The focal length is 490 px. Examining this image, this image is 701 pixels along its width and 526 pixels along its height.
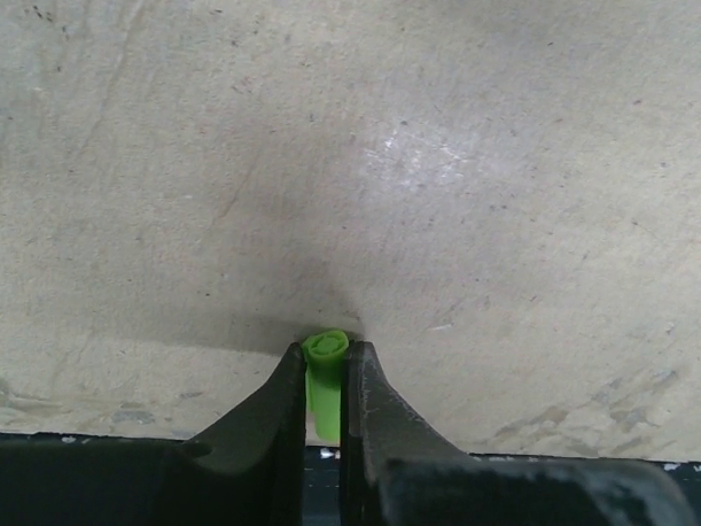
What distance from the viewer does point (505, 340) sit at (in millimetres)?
160

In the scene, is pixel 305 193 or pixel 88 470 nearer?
pixel 88 470

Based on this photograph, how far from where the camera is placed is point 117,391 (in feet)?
0.494

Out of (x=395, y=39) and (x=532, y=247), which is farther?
(x=532, y=247)

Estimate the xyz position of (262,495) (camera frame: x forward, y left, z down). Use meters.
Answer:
(0.045, 0.008, 0.021)

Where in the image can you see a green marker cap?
[325, 387]

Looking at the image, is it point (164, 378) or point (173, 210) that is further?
point (164, 378)

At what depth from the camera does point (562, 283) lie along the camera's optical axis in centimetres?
14.9

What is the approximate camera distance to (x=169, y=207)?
4.63 inches

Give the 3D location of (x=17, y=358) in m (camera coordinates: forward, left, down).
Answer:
(0.138, 0.093, 0.027)

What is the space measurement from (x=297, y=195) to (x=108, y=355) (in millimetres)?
74

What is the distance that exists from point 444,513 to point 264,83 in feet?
0.308

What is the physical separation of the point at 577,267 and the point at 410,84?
78 millimetres

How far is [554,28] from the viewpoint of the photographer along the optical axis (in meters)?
0.105

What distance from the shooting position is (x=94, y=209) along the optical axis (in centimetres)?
11.5

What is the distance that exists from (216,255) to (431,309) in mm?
64

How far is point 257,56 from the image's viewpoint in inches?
3.97

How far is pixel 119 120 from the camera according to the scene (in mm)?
105
